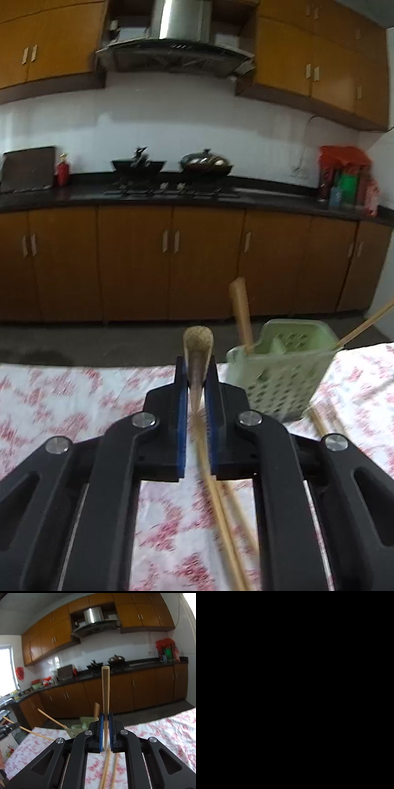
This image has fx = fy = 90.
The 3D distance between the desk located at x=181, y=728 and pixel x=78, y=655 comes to 2.09 meters.
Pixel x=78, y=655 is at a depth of 1.93 meters.
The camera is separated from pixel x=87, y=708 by 1.64 meters.
